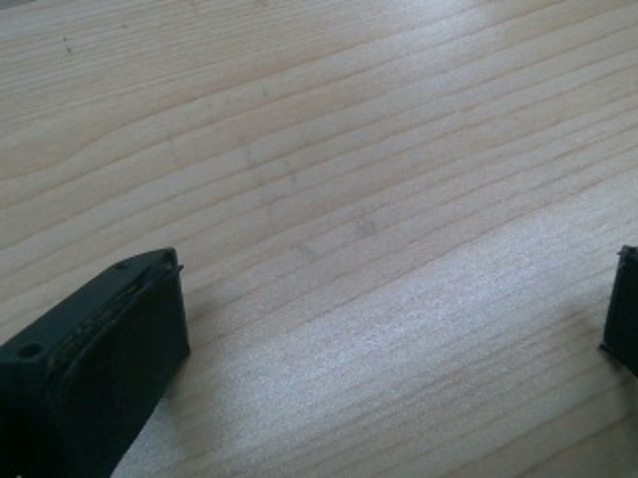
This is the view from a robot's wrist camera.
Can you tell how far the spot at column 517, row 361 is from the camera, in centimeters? Approximately 9.2 centimetres.
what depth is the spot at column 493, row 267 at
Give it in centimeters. Around 10.2 centimetres.
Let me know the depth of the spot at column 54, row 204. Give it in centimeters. About 11.9 centimetres from the camera.
